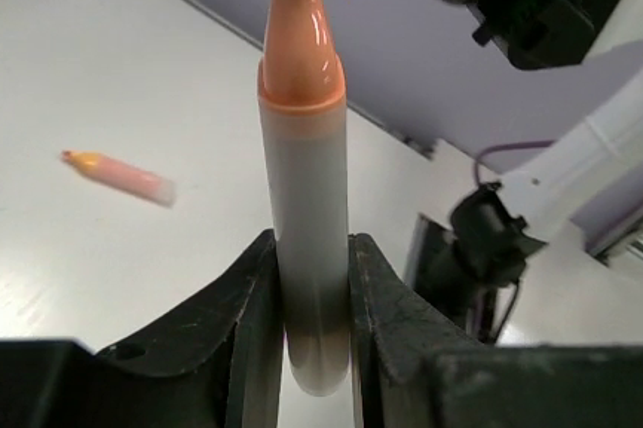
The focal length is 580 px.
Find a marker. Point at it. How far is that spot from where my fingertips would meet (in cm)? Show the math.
Where the fingertips would meet: at (317, 242), depth ≈ 14.9 cm
Marker: at (300, 80), depth ≈ 9.4 cm
Forward = object depth − fingertip depth = 9.4 − 14.9 = -5.5 cm
Right of the fingertips ≈ 0.0 cm
Down from the fingertips ≈ -3.2 cm
Distance = √(forward² + right² + down²) = √((-5.5)² + 0.0² + (-3.2)²) = 6.4 cm
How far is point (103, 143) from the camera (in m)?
0.56
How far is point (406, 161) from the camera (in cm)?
80.9
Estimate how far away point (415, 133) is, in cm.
89.6
